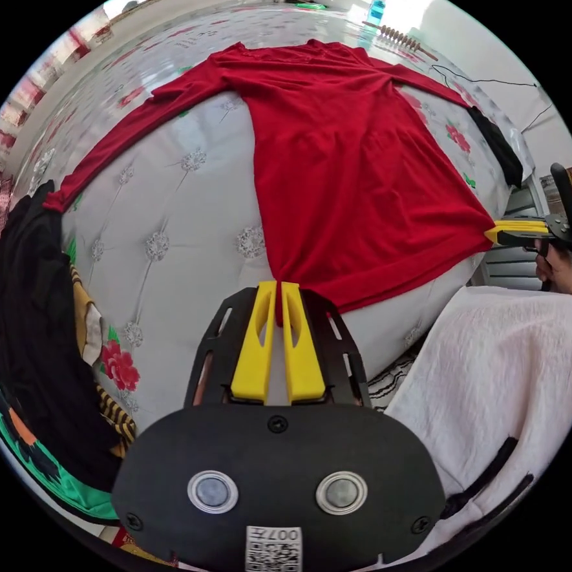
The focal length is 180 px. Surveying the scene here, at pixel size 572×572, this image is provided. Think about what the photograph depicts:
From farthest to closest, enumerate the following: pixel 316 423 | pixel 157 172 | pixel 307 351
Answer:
pixel 157 172
pixel 307 351
pixel 316 423

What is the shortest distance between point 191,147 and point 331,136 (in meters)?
0.20

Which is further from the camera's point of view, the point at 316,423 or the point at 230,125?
the point at 230,125

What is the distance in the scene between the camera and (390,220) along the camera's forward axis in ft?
0.68

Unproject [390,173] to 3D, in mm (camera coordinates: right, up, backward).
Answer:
(150, 161, -205)

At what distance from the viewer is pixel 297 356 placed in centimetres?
7.5

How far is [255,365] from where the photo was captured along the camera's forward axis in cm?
6.9

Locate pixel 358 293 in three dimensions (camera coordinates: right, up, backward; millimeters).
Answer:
(85, -8, -204)

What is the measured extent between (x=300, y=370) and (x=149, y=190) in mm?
292

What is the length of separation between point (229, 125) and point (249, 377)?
31.5 centimetres

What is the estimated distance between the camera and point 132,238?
193mm

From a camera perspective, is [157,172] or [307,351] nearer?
[307,351]

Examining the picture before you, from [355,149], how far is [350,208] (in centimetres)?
9.5

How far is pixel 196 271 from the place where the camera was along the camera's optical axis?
202 millimetres

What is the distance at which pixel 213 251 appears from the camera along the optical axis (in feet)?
0.67

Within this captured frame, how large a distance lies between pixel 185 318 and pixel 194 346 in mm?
37

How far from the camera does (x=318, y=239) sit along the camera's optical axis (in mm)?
198

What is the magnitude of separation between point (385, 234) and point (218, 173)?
23.2cm

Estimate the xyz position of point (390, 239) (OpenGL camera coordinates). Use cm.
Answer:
(13.4, 5.9, -20.7)

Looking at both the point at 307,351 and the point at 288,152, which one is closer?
the point at 307,351

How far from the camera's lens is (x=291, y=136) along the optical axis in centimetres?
20.0

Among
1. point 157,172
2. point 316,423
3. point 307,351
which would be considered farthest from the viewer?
point 157,172

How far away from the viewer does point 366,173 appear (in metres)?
0.20
